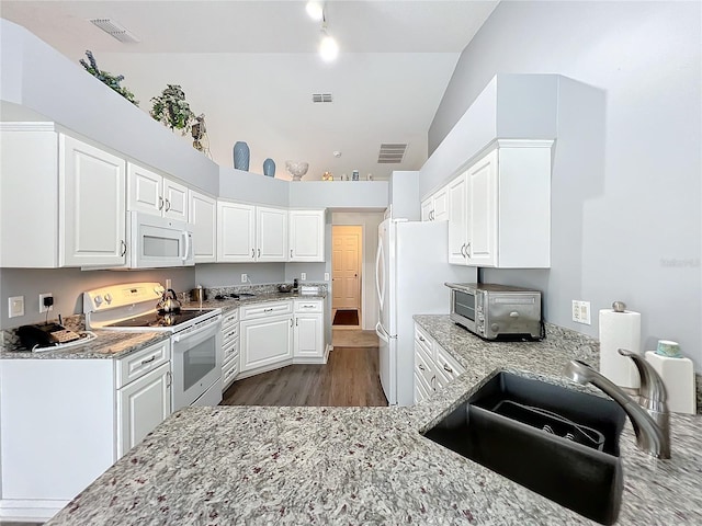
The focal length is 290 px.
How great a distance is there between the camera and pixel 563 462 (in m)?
0.82

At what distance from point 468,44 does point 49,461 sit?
4.49 m

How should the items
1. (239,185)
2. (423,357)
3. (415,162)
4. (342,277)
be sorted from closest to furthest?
(423,357) < (239,185) < (415,162) < (342,277)

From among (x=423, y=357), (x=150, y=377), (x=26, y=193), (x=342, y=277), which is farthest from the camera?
(x=342, y=277)

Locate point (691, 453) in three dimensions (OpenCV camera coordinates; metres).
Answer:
(0.85, 0.48, 0.72)

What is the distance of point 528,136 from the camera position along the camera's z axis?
1648 mm

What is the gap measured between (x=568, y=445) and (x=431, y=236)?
193 cm

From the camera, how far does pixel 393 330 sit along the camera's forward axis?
263 cm

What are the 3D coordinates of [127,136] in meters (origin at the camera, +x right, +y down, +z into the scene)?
(-1.56, -0.89, 2.01)

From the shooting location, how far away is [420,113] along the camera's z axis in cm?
395

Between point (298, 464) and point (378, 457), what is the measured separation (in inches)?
7.5

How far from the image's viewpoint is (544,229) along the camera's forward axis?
1711 mm

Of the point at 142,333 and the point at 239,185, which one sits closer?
the point at 142,333

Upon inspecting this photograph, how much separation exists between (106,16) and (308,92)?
192 centimetres

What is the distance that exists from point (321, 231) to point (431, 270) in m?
1.98

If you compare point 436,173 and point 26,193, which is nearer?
point 26,193

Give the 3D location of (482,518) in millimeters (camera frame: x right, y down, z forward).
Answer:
(235, 459, 516)

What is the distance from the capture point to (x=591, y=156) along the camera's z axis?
4.74ft

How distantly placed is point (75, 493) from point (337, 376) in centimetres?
236

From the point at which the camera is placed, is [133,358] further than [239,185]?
No

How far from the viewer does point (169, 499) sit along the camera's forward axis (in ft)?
1.87

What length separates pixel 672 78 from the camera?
3.54ft

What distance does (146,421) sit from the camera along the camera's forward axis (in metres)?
1.77
